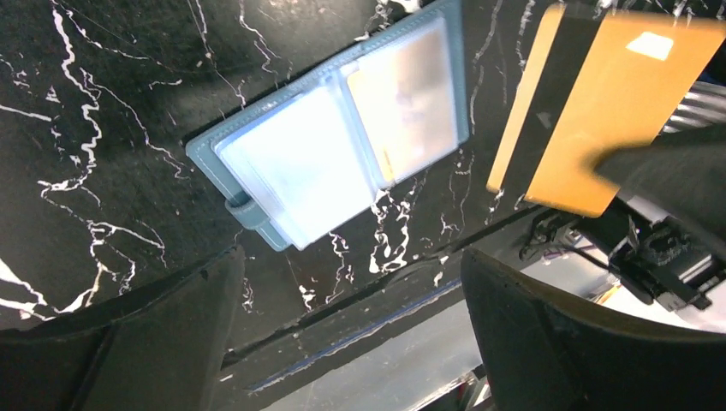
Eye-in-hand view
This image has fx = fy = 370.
Q1. L/R offset to the card holder at (300,157) from the tips? I need it in centimetres.
A1. 2.8 to the left

Q2. Forward gap along the tool axis between gripper tips and the card holder at (300,157)? I need it in centimetres. Digits only.
A2. 6.8

